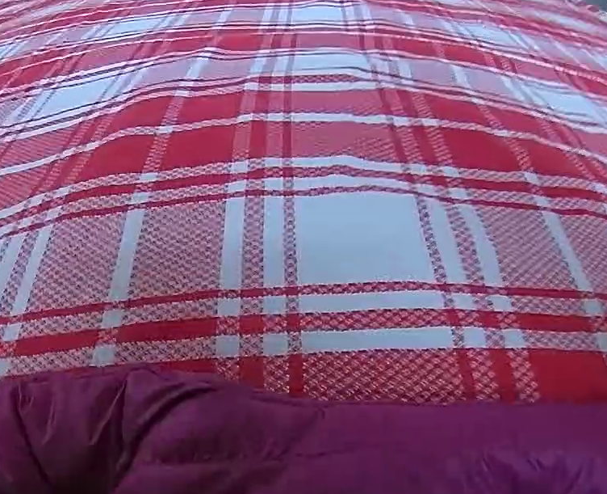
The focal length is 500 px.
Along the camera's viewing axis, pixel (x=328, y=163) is 0.203 meters out.
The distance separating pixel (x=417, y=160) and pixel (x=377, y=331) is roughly 0.097 meters.
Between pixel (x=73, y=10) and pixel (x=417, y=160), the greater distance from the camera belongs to pixel (x=73, y=10).
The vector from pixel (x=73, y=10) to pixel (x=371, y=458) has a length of 0.613 meters.
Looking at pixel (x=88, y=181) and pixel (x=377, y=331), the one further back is pixel (x=88, y=181).
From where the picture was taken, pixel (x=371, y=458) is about 0.093 meters away.
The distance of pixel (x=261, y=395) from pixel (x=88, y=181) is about 0.144 meters.
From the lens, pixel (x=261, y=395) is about 0.104 meters away.
